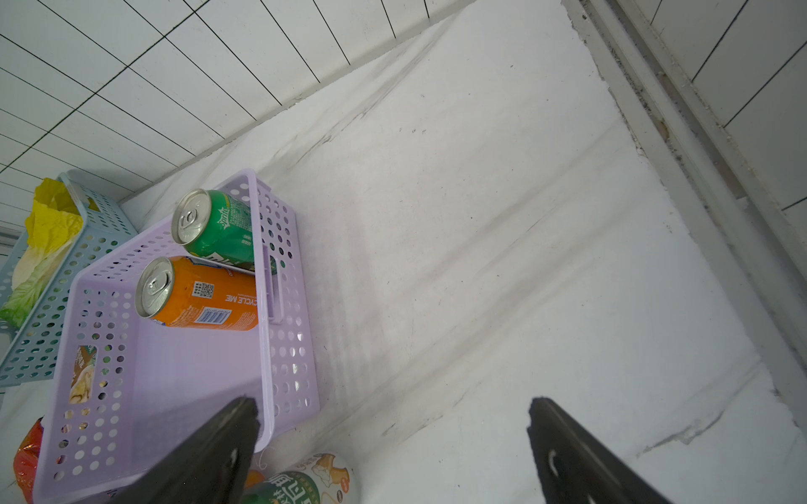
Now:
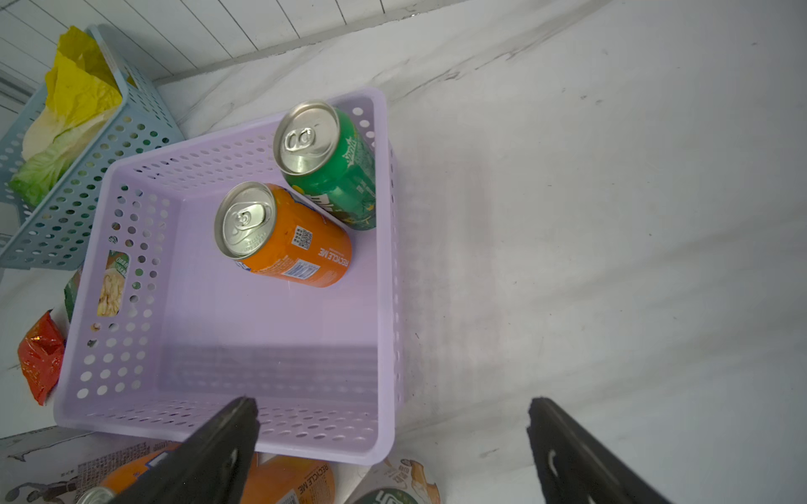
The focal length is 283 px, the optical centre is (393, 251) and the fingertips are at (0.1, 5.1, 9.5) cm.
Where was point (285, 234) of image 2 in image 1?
[185, 289]
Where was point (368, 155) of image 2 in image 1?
[247, 216]
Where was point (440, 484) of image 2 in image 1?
[353, 469]
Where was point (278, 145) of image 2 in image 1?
[176, 226]
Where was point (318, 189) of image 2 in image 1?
[208, 250]
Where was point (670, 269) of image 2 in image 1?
[489, 239]
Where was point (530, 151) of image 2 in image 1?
[385, 179]
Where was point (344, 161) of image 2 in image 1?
[219, 226]
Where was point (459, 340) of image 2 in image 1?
[355, 342]
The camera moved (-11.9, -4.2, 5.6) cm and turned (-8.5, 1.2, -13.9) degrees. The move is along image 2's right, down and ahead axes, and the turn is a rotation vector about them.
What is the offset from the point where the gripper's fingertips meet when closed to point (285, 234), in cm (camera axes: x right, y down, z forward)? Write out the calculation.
Same point in image 1: (185, 289)
Lens distortion: small
Corrected for the turn = (185, 289) rotated by (8.5, -1.2, 13.9) degrees = (177, 195)
Shift in x = 177 - 285 = -108 px
Pixels from centre = 177 - 393 = -216 px
Depth = (focal length * move right - pixels from centre * move ahead) / shift = (283 * (-11.9) - (-216) * 5.6) / (-108) = (-3367.7 - (-1209.6)) / (-108) = -2158.1 / (-108) = 20.0 cm
Right of the camera = (x - centre x) * depth / focal length = (285 - 393) * 20.0 / 283 = -7.6 cm
Down from the camera = (y - centre y) * depth / focal length = (234 - 251) * 20.0 / 283 = -1.2 cm
Offset = (right, down, depth) - fingertips = (-7.6, -1.2, 20.0) - (0.1, 5.1, 9.5) = (-7.7, -6.3, 10.5) cm
Between the fingers? no
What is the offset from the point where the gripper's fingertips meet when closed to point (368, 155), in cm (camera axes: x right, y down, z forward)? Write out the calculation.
Same point in image 1: (247, 216)
Lens distortion: small
Corrected for the turn = (247, 216) rotated by (8.5, -1.2, 13.9) degrees = (252, 135)
Shift in x = 252 - 368 = -116 px
Pixels from centre = 252 - 393 = -141 px
Depth = (focal length * move right - pixels from centre * move ahead) / shift = (283 * (-11.9) - (-141) * 5.6) / (-116) = (-3367.7 - (-789.6)) / (-116) = -2578.1 / (-116) = 22.2 cm
Right of the camera: about -1.9 cm
Down from the camera: about -7.1 cm
Offset = (right, down, depth) - fingertips = (-1.9, -7.1, 22.2) - (0.1, 5.1, 9.5) = (-2.0, -12.2, 12.7) cm
Between the fingers? no
